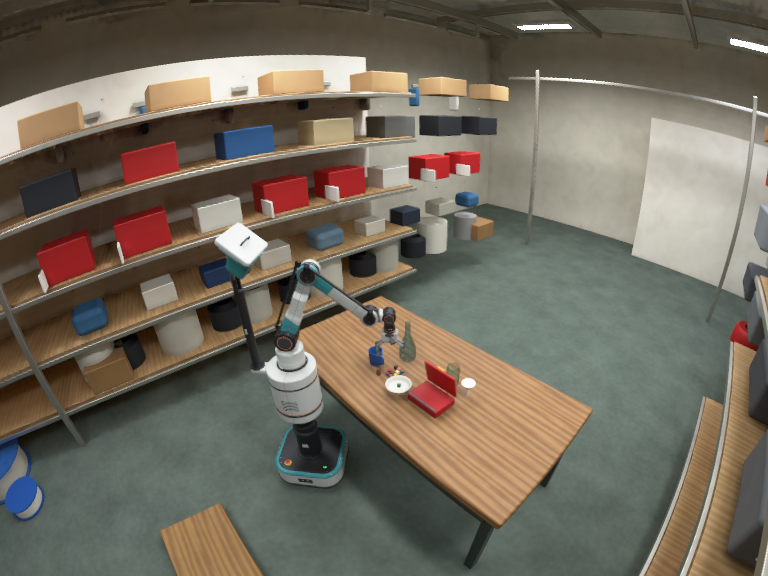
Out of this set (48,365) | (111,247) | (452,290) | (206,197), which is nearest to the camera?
(48,365)

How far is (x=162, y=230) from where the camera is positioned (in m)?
2.47

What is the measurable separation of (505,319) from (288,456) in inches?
113.30

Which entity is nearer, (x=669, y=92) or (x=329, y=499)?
(x=329, y=499)

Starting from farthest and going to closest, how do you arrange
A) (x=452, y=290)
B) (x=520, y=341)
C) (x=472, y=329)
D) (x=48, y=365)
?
(x=452, y=290)
(x=472, y=329)
(x=520, y=341)
(x=48, y=365)

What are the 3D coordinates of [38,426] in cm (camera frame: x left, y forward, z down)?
(296.1, 196.8, 118.7)

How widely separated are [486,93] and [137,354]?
5227 millimetres

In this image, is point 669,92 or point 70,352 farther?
point 669,92

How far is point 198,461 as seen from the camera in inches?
93.45

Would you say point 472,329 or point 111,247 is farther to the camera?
point 472,329

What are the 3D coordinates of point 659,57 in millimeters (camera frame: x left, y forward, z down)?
(-5127, 4460, -4290)

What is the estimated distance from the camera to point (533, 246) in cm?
618.7

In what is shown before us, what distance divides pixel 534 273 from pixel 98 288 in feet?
18.35

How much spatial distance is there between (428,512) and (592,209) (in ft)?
23.18

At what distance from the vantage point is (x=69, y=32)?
244.2 cm

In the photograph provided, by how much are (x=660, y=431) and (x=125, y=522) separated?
4294 mm

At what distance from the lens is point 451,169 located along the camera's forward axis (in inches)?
182.83

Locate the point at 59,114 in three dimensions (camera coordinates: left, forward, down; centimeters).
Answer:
(225.5, 161.9, -120.6)

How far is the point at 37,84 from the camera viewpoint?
2446 mm

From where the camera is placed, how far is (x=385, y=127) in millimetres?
3572

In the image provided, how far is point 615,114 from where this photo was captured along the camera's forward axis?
5.66 meters

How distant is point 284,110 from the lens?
353.6cm

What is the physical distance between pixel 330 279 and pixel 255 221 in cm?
110.9
